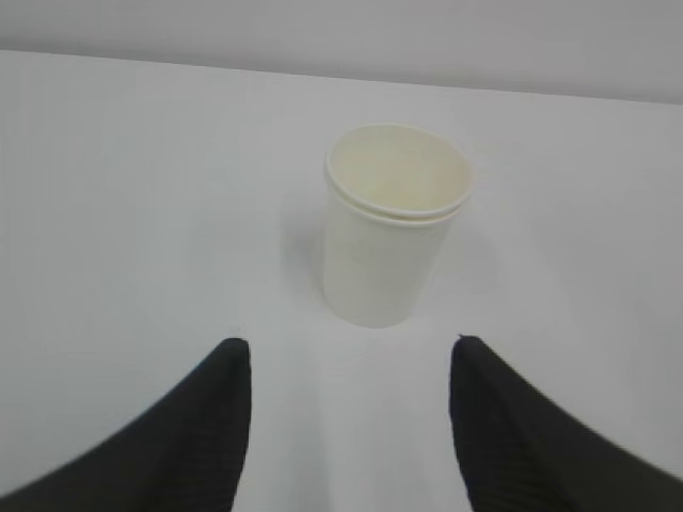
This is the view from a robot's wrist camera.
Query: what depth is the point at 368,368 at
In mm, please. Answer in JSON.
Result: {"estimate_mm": 254}
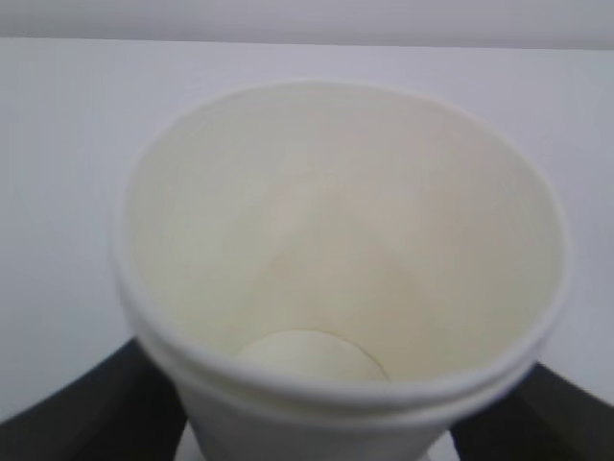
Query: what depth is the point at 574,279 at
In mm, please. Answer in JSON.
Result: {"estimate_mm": 181}
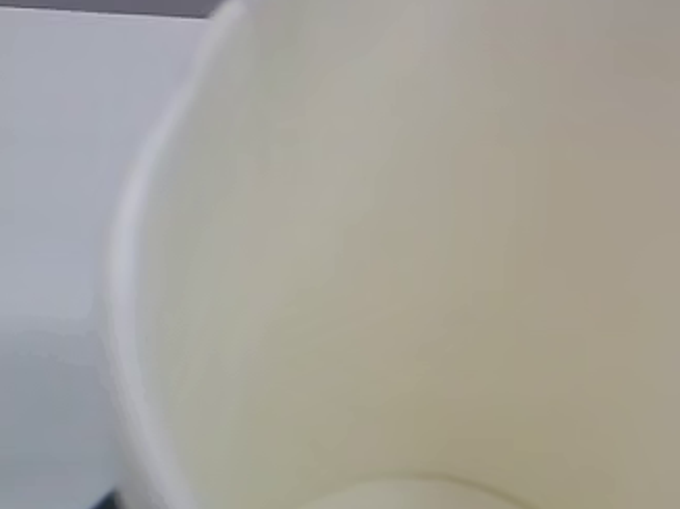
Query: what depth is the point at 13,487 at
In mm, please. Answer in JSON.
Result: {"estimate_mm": 299}
